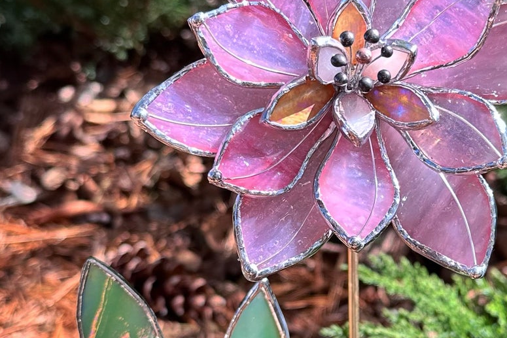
**Measure the straight-line distance from the pine cone located at (169, 282) to the small green plant located at (493, 334).
[1] 0.15 meters
[2] 0.22 meters**
[1] 0.15 meters

**Measure the straight-line distance from the point at (310, 306) to the point at (441, 183).
[1] 0.39 meters
[2] 0.20 meters**
[2] 0.20 meters

**Measure the straight-line distance from the point at (42, 144) to the point at (150, 204).
[1] 0.04 meters
[2] 0.07 meters
[3] 0.03 meters**
[2] 0.07 meters

**I'm trying to tell which is farther from the camera, the point at (150, 204) or the small green plant located at (493, 334).
[1] the point at (150, 204)
[2] the small green plant located at (493, 334)**
[1] the point at (150, 204)

**For this photo, is the point at (42, 144) or the point at (441, 183) closer to the camera?
[1] the point at (441, 183)
[2] the point at (42, 144)**
[1] the point at (441, 183)

**Tell me the distance between the camera and the pine cone located at (169, 282).
[1] 0.51 meters
[2] 0.21 meters
[3] 0.33 meters**
[1] 0.51 meters

**what depth is the point at (310, 306) at
[1] 0.53 meters
[2] 1.00 meters**
[1] 0.53 meters

